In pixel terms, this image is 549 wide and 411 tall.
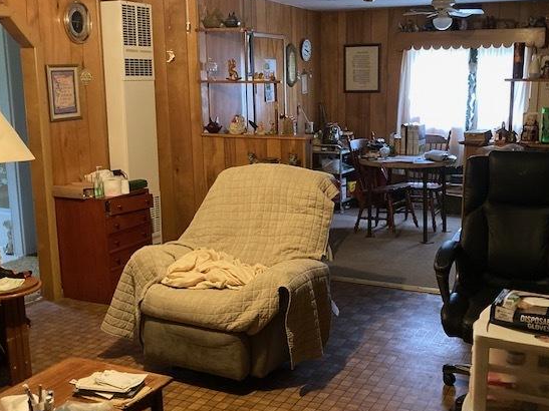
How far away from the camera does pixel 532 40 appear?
733 cm

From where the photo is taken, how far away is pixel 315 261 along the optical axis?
3.59m

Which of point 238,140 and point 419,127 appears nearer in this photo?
point 238,140

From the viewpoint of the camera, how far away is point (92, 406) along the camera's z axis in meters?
2.36

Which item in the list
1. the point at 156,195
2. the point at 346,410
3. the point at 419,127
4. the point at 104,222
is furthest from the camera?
the point at 419,127

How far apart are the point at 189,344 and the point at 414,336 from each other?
54.1 inches

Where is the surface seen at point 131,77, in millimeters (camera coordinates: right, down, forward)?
(-1030, -924, 5051)

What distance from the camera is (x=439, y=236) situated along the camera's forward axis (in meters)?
6.48

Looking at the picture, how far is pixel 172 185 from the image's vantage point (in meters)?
5.47

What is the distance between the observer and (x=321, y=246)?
3.70 meters

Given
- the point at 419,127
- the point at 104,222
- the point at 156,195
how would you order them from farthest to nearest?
the point at 419,127, the point at 156,195, the point at 104,222

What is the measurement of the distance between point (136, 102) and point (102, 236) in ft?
3.62

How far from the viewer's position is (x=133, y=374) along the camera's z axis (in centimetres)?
259

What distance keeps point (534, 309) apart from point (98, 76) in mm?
3583

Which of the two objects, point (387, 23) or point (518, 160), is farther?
point (387, 23)

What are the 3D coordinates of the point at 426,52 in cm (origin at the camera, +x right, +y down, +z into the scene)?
(176, -177, 804)

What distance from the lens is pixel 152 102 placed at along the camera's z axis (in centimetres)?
529

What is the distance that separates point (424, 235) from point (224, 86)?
7.25 ft

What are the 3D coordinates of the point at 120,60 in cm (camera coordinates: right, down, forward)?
(-109, -103, 495)

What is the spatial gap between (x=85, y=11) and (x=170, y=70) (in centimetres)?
77

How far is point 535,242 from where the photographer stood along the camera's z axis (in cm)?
341

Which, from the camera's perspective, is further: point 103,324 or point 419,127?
point 419,127

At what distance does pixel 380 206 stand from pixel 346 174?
27.9 inches
